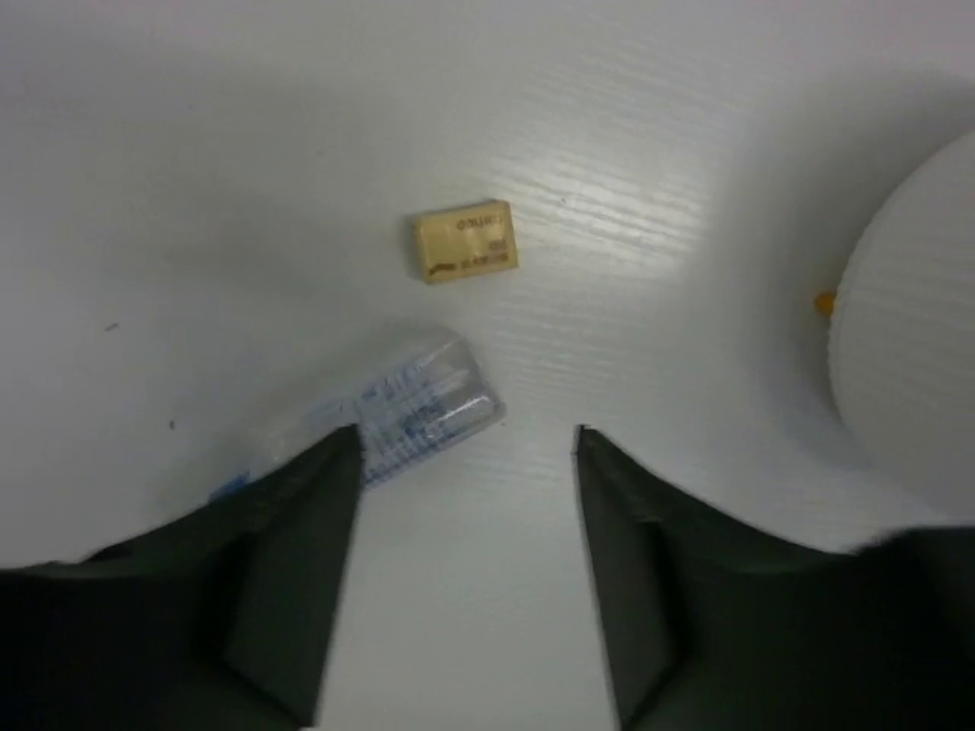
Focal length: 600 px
For a two-finger grasp, how wide is the yellowish eraser in inches? Reply in plain English.
Answer: It measures about 0.9in.
Report the longest visible dimension of the yellowish eraser. Report lengths in inches. Reply in plain English.
Answer: About 1.3in.
I want to know how far the yellowish eraser is from the camera. Report lengths in inches. Reply in plain English.
Answer: Roughly 7.7in from the viewpoint.
